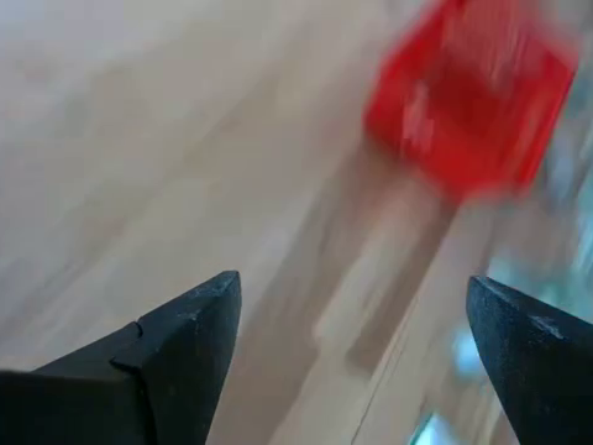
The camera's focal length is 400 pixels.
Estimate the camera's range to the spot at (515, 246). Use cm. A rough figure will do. That's 28 cm.
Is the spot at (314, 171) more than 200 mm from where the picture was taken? Yes.
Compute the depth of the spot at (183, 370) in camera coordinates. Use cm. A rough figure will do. Around 7 cm.
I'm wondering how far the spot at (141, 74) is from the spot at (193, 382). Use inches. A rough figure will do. They're about 8 in apart.
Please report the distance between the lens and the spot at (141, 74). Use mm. Roughly 232 mm.
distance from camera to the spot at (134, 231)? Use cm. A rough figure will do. The depth is 21 cm.
